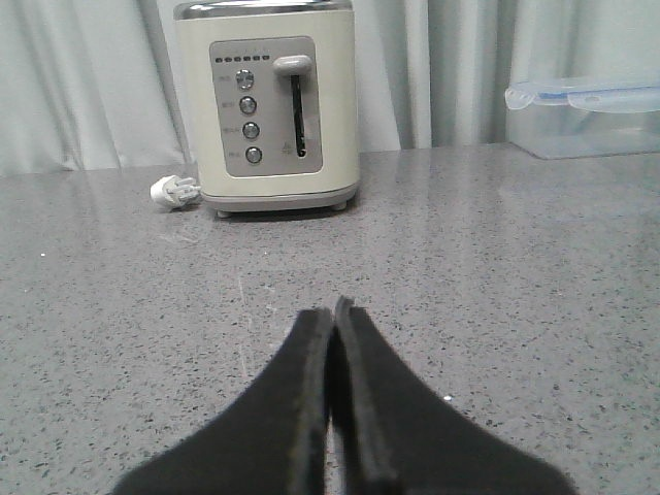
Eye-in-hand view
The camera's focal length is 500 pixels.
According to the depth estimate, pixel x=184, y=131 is 67.8 cm from the camera.
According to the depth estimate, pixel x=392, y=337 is 27.6 cm from the camera.
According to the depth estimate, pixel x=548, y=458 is 19.6 cm from the camera.
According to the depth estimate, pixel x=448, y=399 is 22.9 cm from the camera.
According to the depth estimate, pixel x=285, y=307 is 31.3 cm from the camera.
